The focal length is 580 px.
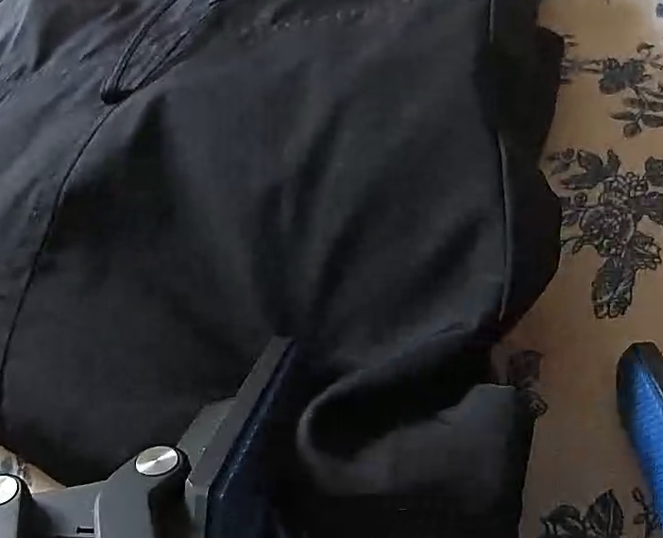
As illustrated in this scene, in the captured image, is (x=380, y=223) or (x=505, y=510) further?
(x=380, y=223)

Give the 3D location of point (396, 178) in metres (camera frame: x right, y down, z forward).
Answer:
(0.014, -0.020, 0.127)

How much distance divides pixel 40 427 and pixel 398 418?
0.279ft

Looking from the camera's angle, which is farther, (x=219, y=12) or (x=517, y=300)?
(x=219, y=12)

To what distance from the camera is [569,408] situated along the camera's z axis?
0.375ft

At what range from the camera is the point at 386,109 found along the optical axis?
13.8 centimetres

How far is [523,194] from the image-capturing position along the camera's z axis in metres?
0.11

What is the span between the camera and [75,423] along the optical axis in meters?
0.12

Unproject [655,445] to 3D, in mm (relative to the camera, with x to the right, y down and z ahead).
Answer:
(53, 32, 85)

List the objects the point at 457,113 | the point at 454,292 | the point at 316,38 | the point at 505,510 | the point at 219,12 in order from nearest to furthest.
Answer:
the point at 505,510 → the point at 454,292 → the point at 457,113 → the point at 316,38 → the point at 219,12

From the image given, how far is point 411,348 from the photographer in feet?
0.35

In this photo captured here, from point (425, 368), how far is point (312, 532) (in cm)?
3.8

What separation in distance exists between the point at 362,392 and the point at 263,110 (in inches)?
3.18

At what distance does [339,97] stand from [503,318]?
7.2 cm

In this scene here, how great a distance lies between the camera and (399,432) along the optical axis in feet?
0.33

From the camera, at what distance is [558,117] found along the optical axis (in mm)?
173

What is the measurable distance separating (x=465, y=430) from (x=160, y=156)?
0.10m

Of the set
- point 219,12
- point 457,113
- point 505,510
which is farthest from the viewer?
point 219,12

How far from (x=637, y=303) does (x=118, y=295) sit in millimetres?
124

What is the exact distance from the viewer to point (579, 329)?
12.4 centimetres

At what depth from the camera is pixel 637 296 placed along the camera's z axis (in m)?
0.12

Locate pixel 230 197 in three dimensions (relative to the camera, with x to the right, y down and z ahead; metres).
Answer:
(-0.024, -0.017, 0.138)
